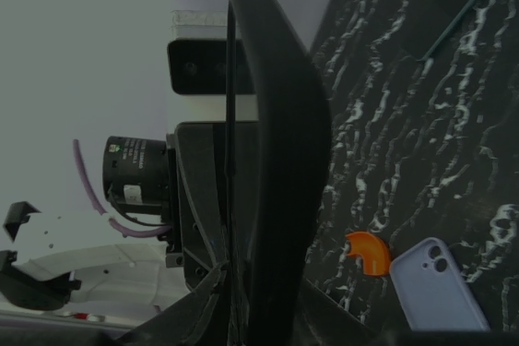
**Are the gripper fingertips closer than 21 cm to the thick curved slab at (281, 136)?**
Yes.

